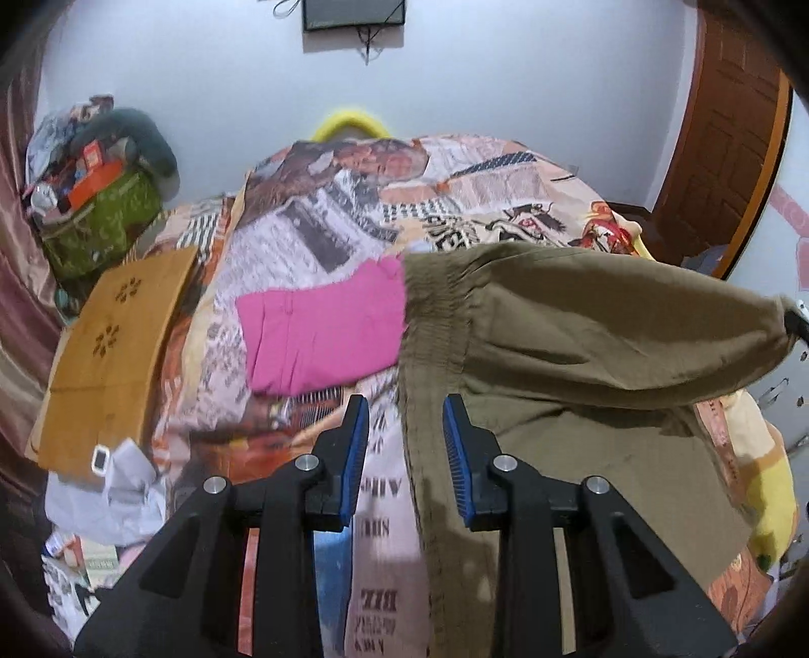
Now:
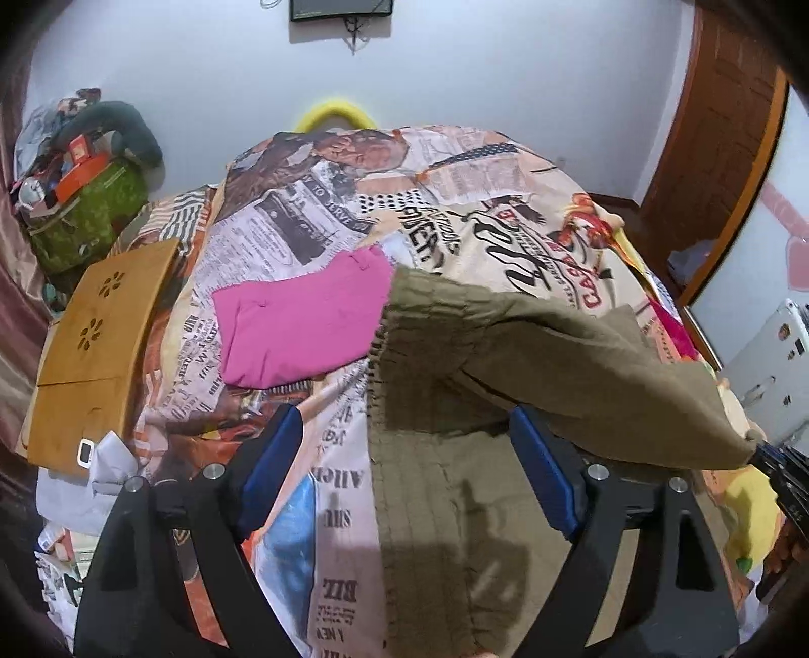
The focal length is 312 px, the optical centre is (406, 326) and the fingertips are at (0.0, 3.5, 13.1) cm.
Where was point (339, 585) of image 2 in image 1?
[378, 595]
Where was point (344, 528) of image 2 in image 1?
[383, 536]
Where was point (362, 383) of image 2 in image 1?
[395, 390]
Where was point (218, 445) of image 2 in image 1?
[246, 454]
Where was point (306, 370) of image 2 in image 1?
[336, 378]
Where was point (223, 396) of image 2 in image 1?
[250, 404]
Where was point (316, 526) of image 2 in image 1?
[353, 536]
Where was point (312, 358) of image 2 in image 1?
[342, 365]
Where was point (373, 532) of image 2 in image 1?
[413, 539]
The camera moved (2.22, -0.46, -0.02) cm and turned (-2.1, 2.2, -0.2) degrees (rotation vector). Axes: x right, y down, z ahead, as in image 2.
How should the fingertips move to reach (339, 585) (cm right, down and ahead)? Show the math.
Match in image 1: (378, 595)
Lens distortion: too large to triangulate
Depth by eye ≈ 16.4 cm
Right of the camera ≈ -4.9 cm
Down from the camera ≈ 18.9 cm
From the fingertips = (right, down, depth) - fingertips = (-4.9, 18.9, 16.4) - (0.0, 3.5, 13.1) = (-4.9, 15.4, 3.3) cm
Between the fingers? no
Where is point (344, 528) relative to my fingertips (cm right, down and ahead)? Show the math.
Match in image 1: (383, 536)
Lens distortion: too large to triangulate
Depth by eye ≈ 20.1 cm
Right of the camera ≈ -4.8 cm
Down from the camera ≈ 15.6 cm
From the fingertips = (right, down, depth) - fingertips = (-4.8, 15.6, 20.1) - (0.0, 3.5, 13.1) = (-4.8, 12.1, 7.0) cm
Between the fingers? no
